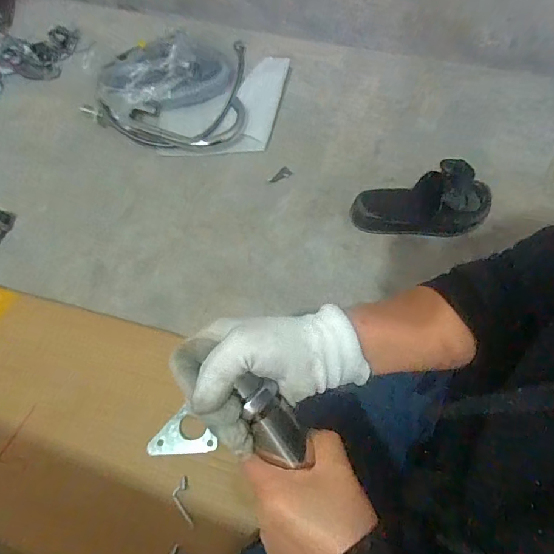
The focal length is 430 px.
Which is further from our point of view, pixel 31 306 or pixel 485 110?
pixel 485 110

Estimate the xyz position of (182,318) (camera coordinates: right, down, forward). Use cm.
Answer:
(-15.7, 6.9, 70.6)

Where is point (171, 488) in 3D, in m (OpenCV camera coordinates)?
(-0.147, 0.294, 0.592)

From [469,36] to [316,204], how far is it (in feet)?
1.678

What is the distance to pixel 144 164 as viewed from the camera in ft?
2.757

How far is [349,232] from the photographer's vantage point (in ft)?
2.545

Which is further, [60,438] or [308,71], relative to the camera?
[308,71]

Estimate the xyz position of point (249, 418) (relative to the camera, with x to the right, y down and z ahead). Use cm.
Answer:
(-1.8, 9.6, 28.8)

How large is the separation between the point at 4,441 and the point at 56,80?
768mm

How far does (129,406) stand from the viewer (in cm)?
64.8

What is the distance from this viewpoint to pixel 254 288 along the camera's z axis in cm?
72.5

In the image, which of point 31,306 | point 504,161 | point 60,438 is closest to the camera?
point 60,438

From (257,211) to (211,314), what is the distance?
0.719 feet

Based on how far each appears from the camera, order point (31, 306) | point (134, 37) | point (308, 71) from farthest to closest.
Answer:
point (134, 37), point (308, 71), point (31, 306)

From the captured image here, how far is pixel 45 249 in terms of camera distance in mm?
776

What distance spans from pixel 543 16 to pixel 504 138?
250mm

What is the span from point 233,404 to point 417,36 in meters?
0.947

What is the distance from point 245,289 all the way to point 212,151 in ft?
0.982

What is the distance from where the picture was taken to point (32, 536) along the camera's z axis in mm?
581

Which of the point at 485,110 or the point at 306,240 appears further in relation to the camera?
the point at 485,110

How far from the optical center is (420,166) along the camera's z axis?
83.7cm

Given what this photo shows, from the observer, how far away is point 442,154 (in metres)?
0.853

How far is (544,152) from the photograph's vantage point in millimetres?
853
